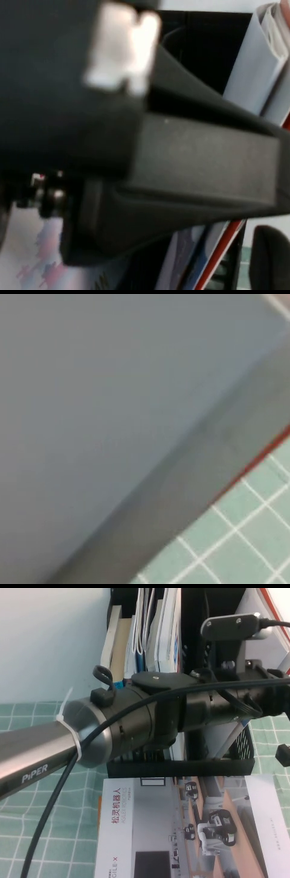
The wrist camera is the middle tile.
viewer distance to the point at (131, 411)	11.9 cm
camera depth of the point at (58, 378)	12.0 cm
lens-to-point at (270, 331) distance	11.0 cm
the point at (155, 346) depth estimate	11.4 cm
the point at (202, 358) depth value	11.3 cm
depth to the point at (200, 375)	11.5 cm
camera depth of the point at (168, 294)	11.1 cm
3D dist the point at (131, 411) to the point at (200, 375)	1.3 cm
